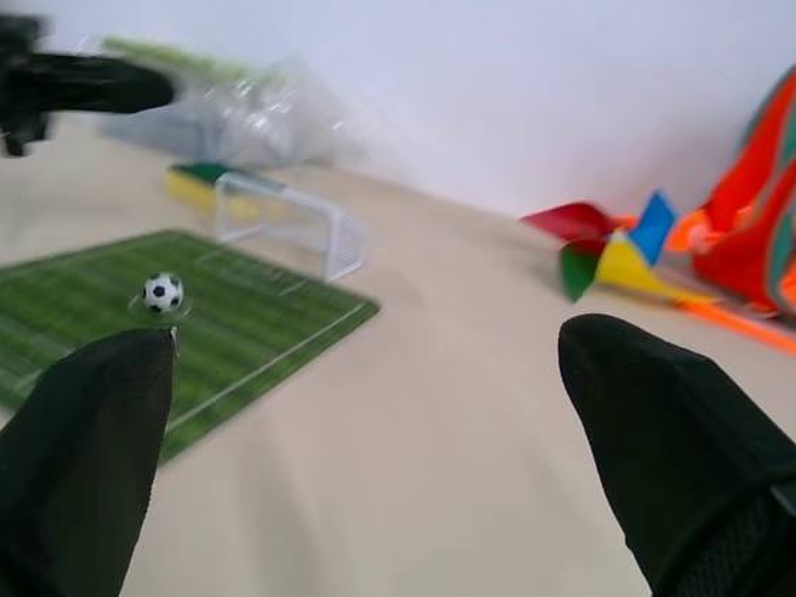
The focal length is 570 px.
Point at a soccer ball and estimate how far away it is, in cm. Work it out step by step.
Location: (163, 291)
Edges: (142, 292), (182, 292)
Size in pixels = 182 - 142 = 40 px
Real size ≈ 2.4 cm
Distance from the camera = focal length * real size / size in pixels = 570 * 2.4 / 40 = 34.2 cm
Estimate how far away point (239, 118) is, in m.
0.70
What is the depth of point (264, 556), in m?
0.19
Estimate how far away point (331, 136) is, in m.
0.82
